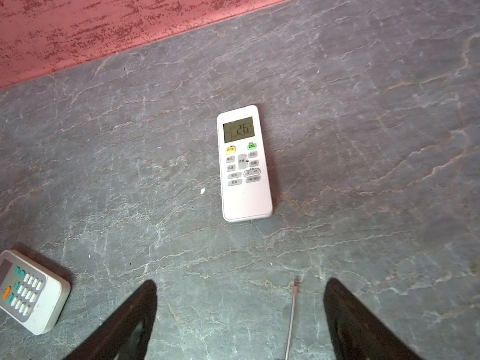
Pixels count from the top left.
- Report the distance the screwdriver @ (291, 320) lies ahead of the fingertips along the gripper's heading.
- about 4.8 cm
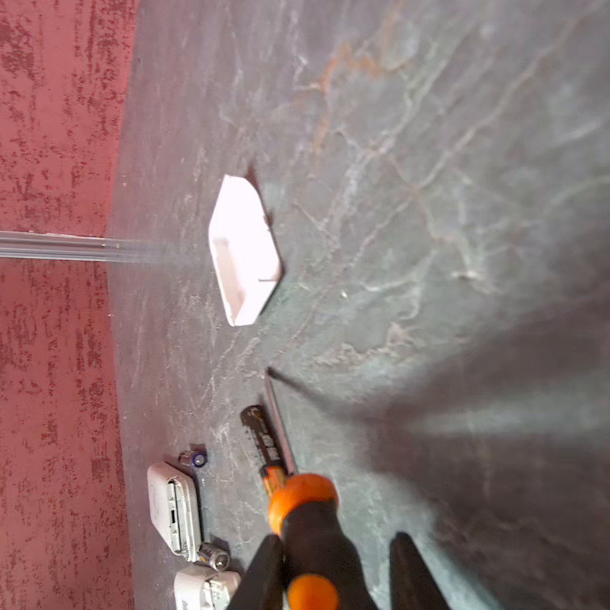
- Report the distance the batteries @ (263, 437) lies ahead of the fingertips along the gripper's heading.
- about 7.2 cm
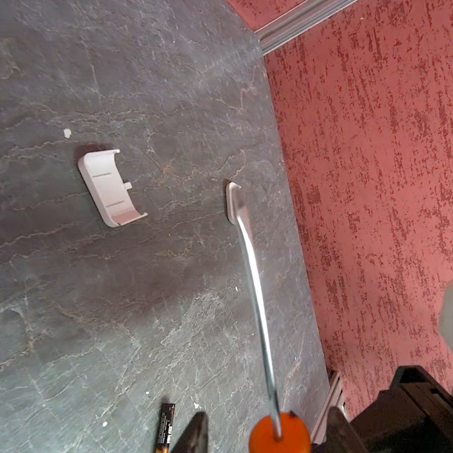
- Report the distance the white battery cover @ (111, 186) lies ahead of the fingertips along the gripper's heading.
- about 17.9 cm
